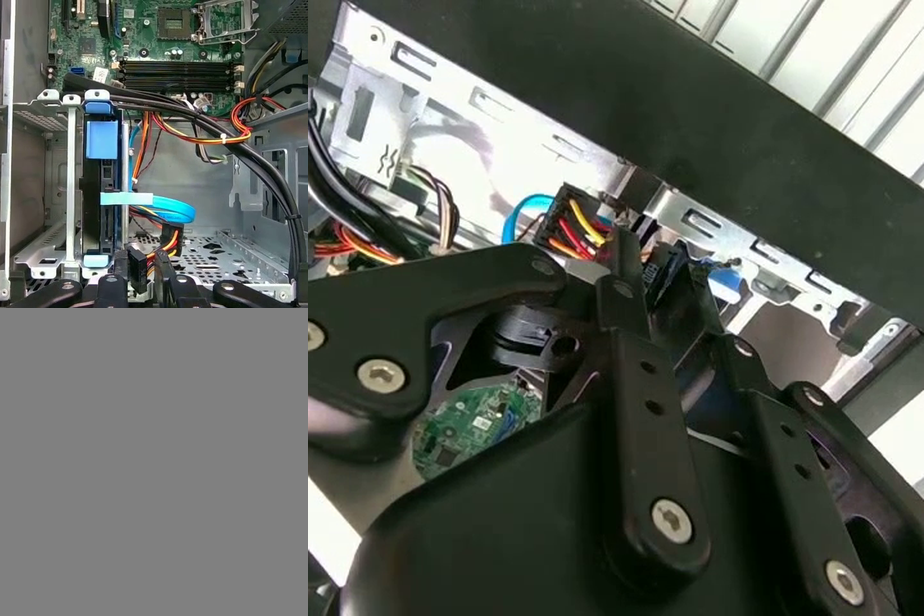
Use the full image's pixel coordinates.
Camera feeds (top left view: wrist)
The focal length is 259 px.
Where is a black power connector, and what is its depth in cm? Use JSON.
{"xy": [136, 267], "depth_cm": 14.9}
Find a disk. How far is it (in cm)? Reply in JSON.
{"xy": [102, 215], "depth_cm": 18.3}
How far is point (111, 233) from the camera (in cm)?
18.5
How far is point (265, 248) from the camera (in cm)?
27.2
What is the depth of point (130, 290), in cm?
16.4
